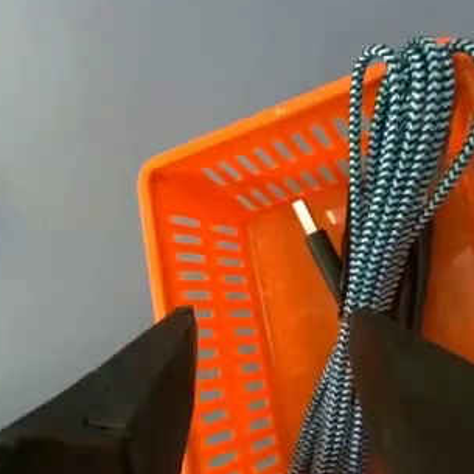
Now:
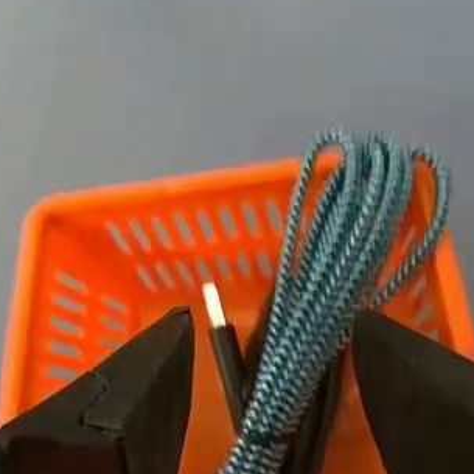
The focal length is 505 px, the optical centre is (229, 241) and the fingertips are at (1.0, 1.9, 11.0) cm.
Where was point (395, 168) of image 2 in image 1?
[434, 69]
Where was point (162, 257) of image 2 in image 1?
[254, 183]
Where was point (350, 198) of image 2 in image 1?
[397, 106]
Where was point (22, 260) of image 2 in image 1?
[143, 214]
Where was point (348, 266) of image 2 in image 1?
[406, 167]
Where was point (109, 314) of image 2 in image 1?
[222, 239]
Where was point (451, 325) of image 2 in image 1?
out of view
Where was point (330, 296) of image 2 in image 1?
[395, 195]
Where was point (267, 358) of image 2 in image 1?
[353, 255]
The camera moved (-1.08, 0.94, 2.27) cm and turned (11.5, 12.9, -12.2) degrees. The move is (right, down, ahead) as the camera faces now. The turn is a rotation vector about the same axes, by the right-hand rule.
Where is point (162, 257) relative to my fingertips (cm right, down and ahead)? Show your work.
Same point in image 1: (254, 183)
Lens distortion: small
With the camera's turn undone = (254, 183) rotated by (-11.5, -12.9, 12.2) degrees = (141, 279)
Disparity in y = 279 - 257 = 22 px
Pixels from centre = 279 - 241 = 38 px
Depth = (focal length · move down - pixels from centre · move ahead) / disparity = (505 · 0.94 - 38 · 2.27) / 22 = (474.7 - 86.26) / 22 = 388.44 / 22 = 17.7 cm
Right of the camera = (x - centre x) · depth / focal length = (162 - 229) · 17.7 / 505 = -2.3 cm
Down from the camera = (y - centre y) · depth / focal length = (257 - 241) · 17.7 / 505 = 0.6 cm
Offset = (right, down, depth) - fingertips = (-2.3, 0.6, 17.7) - (1.0, 1.9, 11.0) = (-3.3, -1.3, 6.7) cm
Between the fingers? no
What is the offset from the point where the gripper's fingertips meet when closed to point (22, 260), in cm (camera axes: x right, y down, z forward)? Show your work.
Same point in image 1: (143, 214)
Lens distortion: small
With the camera's turn undone = (143, 214) rotated by (-11.5, -12.9, 12.2) degrees = (16, 285)
Disparity in y = 285 - 260 = 25 px
Pixels from centre = 285 - 241 = 44 px
Depth = (focal length · move down - pixels from centre · move ahead) / disparity = (505 · 0.94 - 44 · 2.27) / 25 = (474.7 - 99.88) / 25 = 374.82 / 25 = 15.0 cm
Right of the camera = (x - centre x) · depth / focal length = (22 - 229) · 15.0 / 505 = -6.1 cm
Down from the camera = (y - centre y) · depth / focal length = (260 - 241) · 15.0 / 505 = 0.6 cm
Offset = (right, down, depth) - fingertips = (-6.1, 0.6, 15.0) - (1.0, 1.9, 11.0) = (-7.1, -1.3, 4.0) cm
Between the fingers? no
